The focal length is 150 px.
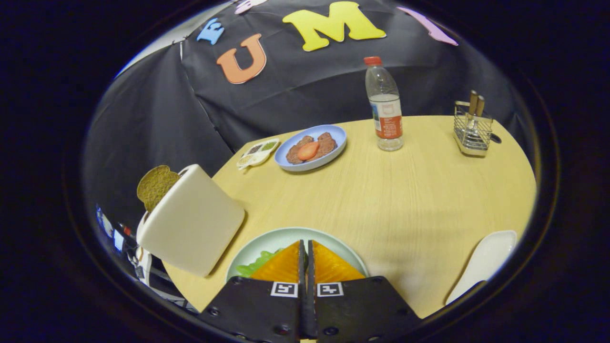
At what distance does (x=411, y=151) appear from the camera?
0.961 ft

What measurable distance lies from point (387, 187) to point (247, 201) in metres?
0.324

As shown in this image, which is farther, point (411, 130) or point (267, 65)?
point (267, 65)

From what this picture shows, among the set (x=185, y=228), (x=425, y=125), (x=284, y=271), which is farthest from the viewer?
(x=425, y=125)

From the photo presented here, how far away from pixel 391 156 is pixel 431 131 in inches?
7.20

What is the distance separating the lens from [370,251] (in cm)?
16.5

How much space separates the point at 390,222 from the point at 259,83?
806 mm

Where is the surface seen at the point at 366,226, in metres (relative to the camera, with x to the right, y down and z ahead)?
(0.083, 0.087, 0.202)

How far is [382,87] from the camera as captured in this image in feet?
0.716

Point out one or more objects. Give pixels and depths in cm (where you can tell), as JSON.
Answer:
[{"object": "water bottle", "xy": [384, 106]}, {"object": "white tray", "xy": [483, 261]}, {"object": "cream toaster", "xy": [192, 224], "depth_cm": 18.8}, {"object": "leafy greens", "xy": [254, 264]}, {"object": "blue plate", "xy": [333, 137], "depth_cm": 43.2}, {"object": "wire rack", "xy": [472, 131]}]

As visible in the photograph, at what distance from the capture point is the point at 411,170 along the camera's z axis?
0.250 metres

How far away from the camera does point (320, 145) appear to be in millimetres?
411

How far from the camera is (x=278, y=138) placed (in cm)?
57.6

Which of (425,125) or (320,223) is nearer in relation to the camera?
(320,223)

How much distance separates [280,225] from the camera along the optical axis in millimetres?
265

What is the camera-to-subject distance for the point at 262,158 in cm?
50.0

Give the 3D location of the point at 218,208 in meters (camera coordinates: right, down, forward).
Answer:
(-0.168, 0.074, 0.242)

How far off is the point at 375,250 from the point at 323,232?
7.7 centimetres
